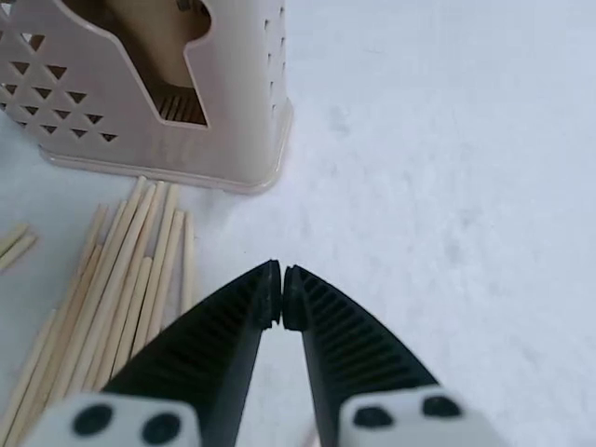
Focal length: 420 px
(1) Camera-to-surface at (72, 218) range? No need to be exact. Say it as you would aloud.
Solution: Nine inches
(2) How far is the surface at (20, 430) located from the basket at (187, 122)? No need to be exact. Say it as you would aloud.
Solution: Six inches
(3) Need the farther of the surface at (491, 241) and the basket at (187, 122) from the camera.
Solution: The surface at (491, 241)
(4) Tell me how far it is between the surface at (487, 278) and the surface at (372, 425). No need to be exact. Say it as you would aloud.
Solution: Six inches
(5) Camera distance of the surface at (61, 323)? No need to be exact. Say it as you would aloud.
Solution: Eight inches
